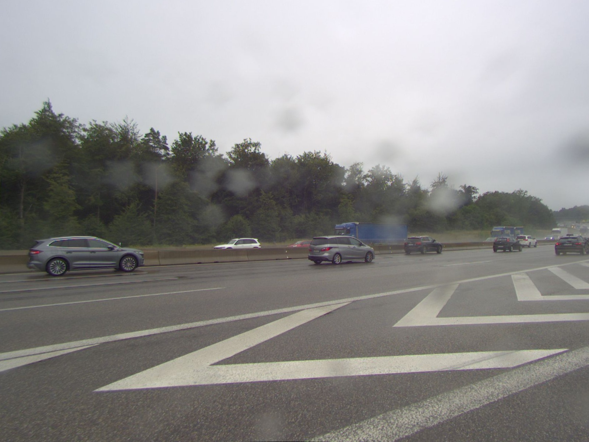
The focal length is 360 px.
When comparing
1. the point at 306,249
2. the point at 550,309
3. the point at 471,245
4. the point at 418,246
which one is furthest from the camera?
the point at 471,245

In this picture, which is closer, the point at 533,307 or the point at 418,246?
the point at 533,307

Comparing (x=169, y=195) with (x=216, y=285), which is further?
(x=169, y=195)

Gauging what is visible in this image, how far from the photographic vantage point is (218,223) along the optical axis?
7658cm

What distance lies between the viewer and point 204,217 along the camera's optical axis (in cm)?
7393

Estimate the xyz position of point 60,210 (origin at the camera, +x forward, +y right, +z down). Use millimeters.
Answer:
(59067, -38366, -1638)

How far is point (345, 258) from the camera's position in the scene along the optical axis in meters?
20.9

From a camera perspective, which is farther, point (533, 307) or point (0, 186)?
point (0, 186)

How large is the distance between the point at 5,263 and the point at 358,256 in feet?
54.8

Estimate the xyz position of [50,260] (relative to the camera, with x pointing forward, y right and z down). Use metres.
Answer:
(14.82, -10.06, 1.59)

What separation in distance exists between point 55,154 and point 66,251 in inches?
2842

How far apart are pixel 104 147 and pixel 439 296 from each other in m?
84.0

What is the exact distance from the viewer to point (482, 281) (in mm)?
10600

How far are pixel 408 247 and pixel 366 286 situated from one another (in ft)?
82.5

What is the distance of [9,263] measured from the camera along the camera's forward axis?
14023 millimetres

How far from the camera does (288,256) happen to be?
2622 cm

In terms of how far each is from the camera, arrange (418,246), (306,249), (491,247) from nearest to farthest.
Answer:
1. (306,249)
2. (418,246)
3. (491,247)

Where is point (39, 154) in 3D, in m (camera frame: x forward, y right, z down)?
(64.98, -45.91, -11.41)

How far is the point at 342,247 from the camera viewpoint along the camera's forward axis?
20707 millimetres

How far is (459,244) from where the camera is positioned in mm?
44231

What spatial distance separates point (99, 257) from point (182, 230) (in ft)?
175

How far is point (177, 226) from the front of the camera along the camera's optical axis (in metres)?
68.0

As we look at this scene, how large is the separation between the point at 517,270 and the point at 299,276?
326 inches
